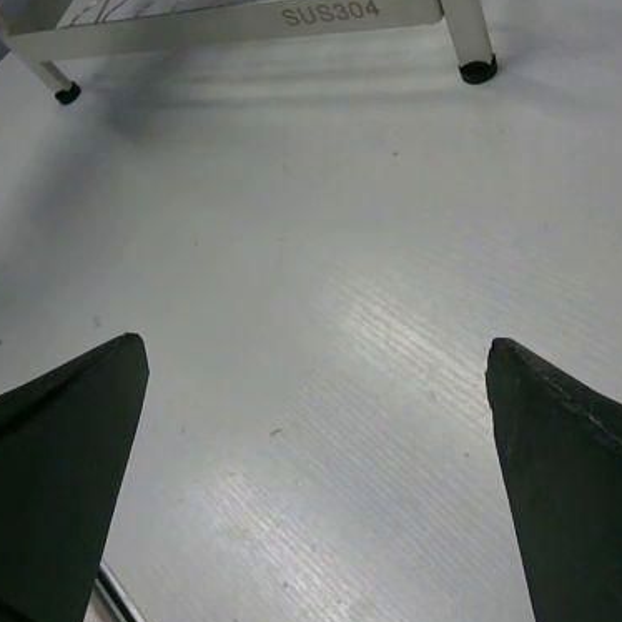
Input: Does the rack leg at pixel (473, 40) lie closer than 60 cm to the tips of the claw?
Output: Yes
